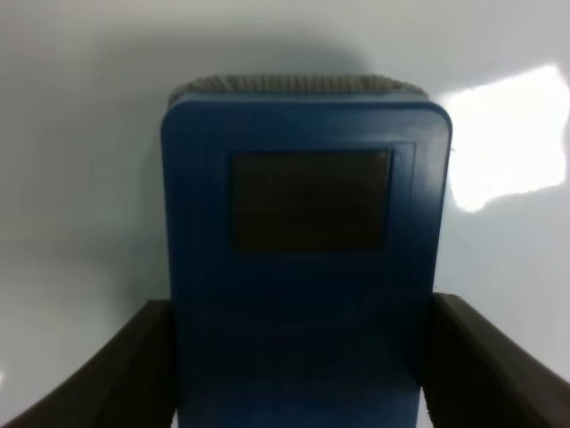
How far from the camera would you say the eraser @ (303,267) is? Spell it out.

eleven centimetres

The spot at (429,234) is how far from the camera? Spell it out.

eleven centimetres

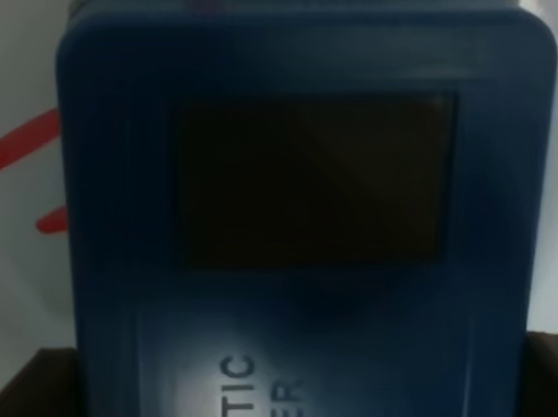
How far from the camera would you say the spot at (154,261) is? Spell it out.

ten centimetres

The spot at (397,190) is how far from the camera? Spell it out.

ten centimetres

